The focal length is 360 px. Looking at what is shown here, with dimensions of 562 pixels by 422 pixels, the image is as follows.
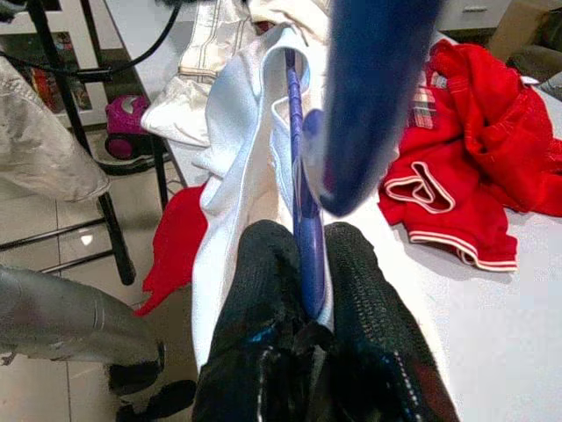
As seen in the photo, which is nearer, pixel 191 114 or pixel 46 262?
pixel 191 114

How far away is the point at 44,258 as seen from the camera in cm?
107.8

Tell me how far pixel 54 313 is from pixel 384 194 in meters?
0.40

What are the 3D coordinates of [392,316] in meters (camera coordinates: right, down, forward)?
(0.019, 0.019, 0.061)

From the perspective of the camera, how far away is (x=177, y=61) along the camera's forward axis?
0.53 metres

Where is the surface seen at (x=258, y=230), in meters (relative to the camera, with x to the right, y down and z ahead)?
(-0.005, 0.005, 0.080)

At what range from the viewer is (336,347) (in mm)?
61

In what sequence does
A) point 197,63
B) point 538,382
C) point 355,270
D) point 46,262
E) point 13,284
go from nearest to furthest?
point 355,270 → point 538,382 → point 13,284 → point 197,63 → point 46,262

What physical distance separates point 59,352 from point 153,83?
366 mm

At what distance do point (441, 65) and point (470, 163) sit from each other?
6.05 inches

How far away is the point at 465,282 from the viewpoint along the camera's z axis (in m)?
0.34

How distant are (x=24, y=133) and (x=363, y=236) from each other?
0.81 m

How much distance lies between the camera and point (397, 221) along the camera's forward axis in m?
0.37

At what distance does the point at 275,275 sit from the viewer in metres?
0.07

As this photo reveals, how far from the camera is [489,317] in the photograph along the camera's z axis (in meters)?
0.31

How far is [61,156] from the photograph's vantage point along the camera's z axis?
73.8 cm

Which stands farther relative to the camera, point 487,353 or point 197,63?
point 197,63

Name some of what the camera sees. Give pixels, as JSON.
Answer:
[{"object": "blue hanger rod", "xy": [303, 238]}]
